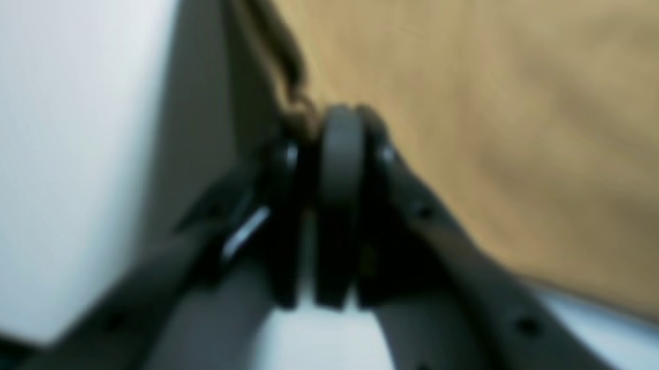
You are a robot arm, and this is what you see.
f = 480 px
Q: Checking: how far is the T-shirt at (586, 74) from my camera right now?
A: 18.9 centimetres.
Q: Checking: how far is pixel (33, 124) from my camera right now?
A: 11.3 centimetres.
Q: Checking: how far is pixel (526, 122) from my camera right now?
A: 16.9 centimetres.
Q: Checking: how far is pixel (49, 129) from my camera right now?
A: 11.4 centimetres.
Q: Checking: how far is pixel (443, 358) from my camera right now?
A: 7.3 centimetres.
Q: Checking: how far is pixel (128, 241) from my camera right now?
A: 11.7 centimetres.
